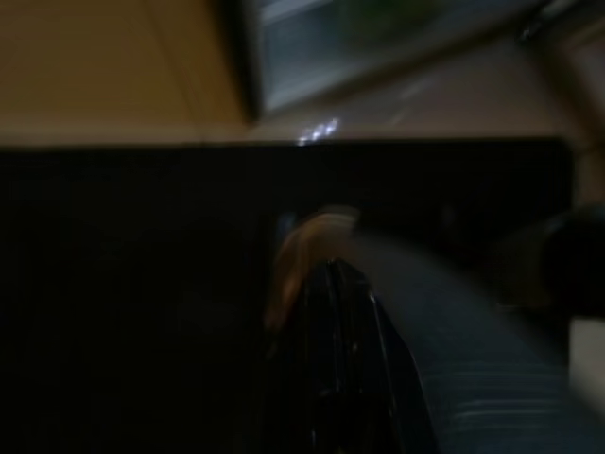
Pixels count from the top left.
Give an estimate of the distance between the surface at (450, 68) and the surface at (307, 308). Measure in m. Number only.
0.812
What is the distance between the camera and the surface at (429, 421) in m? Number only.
0.065
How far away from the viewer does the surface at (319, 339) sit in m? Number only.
0.077
